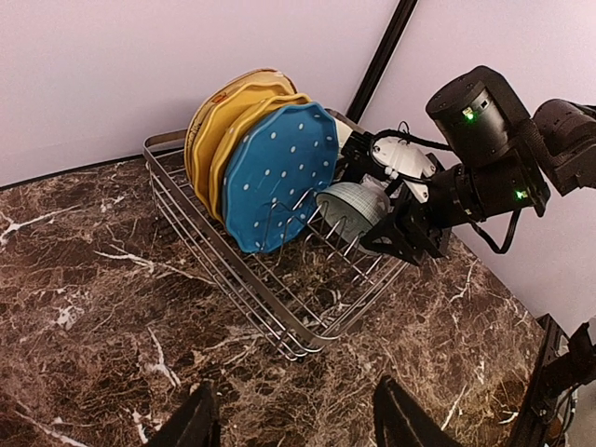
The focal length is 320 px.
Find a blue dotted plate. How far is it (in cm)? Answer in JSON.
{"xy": [284, 158], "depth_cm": 37.6}
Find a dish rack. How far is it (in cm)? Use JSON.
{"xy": [303, 293], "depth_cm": 40.7}
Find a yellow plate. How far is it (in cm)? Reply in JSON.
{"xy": [262, 109], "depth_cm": 31.5}
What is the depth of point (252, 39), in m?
0.499
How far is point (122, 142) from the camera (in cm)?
47.9
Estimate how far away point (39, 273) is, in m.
0.291
